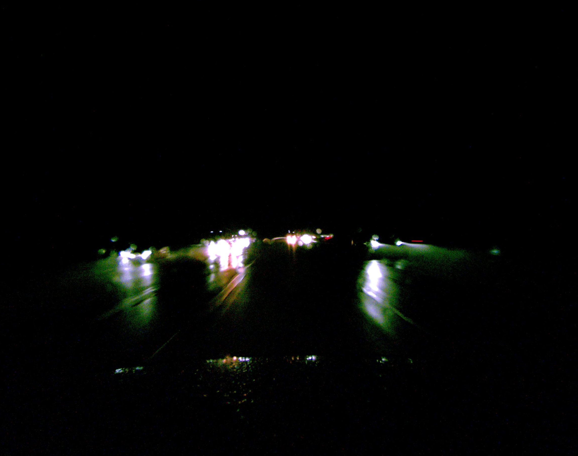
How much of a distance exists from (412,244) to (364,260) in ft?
26.8

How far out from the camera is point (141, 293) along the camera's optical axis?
22.7ft

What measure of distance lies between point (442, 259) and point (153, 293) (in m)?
15.9

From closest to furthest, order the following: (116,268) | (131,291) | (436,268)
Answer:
(131,291) → (436,268) → (116,268)

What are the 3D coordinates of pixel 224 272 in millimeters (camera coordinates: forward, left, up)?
(10863, 3131, -2164)

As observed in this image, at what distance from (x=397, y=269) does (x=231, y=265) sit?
8.88 meters

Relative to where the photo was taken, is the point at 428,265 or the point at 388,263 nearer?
the point at 428,265

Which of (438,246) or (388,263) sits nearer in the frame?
(388,263)

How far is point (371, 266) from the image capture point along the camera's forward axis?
39.5 ft

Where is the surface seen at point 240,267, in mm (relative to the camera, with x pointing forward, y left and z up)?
(12808, 2810, -2235)

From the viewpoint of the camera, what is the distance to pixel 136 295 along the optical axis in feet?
21.9

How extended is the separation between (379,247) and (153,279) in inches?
623

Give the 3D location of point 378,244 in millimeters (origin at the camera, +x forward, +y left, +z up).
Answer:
(18726, -7209, -1329)

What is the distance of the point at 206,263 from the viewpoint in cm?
1491

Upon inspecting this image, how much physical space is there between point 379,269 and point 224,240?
3869cm

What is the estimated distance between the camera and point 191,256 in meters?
21.7

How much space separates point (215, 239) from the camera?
45066 millimetres

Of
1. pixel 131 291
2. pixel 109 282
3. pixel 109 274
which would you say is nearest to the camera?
pixel 131 291

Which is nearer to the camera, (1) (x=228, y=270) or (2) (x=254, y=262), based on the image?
(1) (x=228, y=270)

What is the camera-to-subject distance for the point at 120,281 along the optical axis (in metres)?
9.22

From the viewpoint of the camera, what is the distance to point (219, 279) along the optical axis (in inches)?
355

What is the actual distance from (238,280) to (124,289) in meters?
3.93

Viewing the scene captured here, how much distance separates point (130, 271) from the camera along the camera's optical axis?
12517mm
